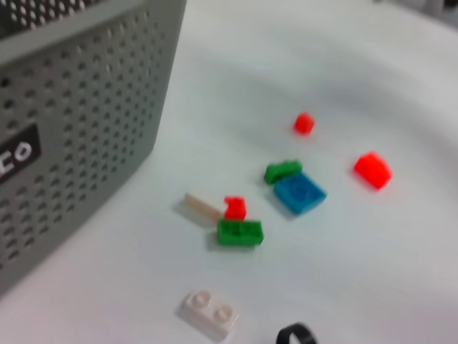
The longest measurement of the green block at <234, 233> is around three centimetres.
